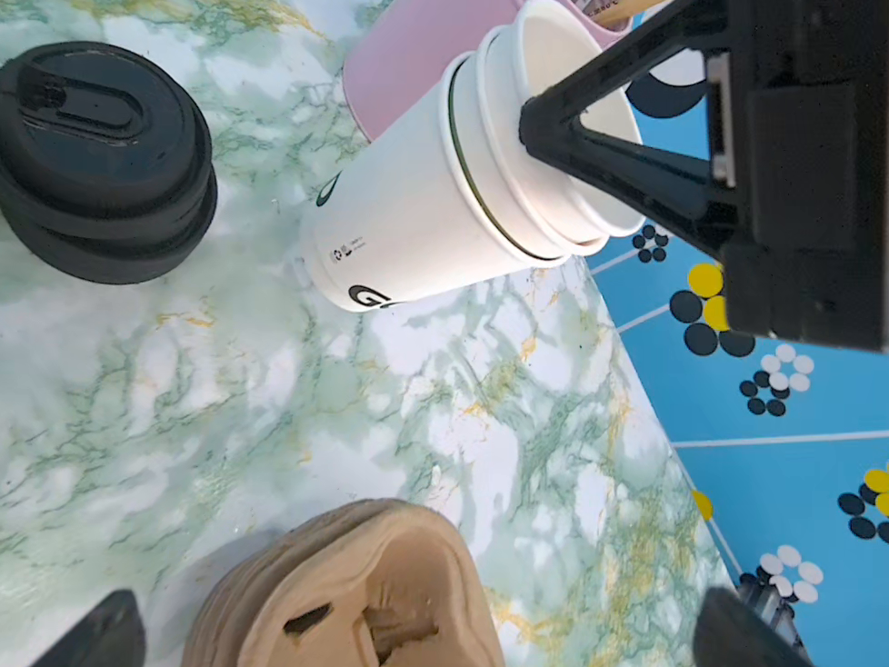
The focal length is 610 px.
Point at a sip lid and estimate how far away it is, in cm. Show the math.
Location: (90, 133)
Opposite edges: (2, 210), (199, 109)
Apparent size = sqrt((199 - 2)^2 + (210 - 109)^2) = 221 px
True size: about 8.6 cm
Depth = focal length * true size / apparent size = 610 * 8.6 / 221 = 23.7 cm
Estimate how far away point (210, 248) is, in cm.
30.7
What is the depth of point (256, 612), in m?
0.19
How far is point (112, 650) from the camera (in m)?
0.09
